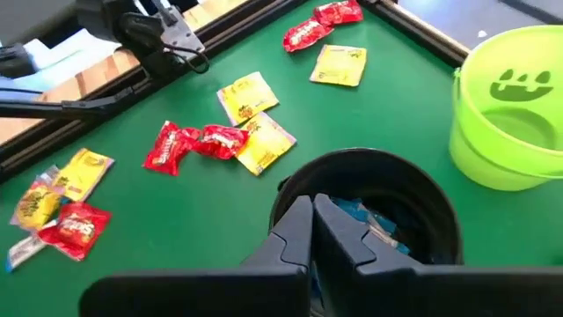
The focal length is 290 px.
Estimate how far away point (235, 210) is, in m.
0.380
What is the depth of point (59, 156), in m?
0.494
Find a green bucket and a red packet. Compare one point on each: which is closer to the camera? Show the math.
Green bucket: at (522, 51), depth: about 29.6 cm
Red packet: at (303, 34), depth: about 49.1 cm
Comparison: 29.6 < 49.1
Closer: green bucket
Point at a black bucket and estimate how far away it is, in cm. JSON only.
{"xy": [366, 174], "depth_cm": 28.5}
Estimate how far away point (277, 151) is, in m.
0.399
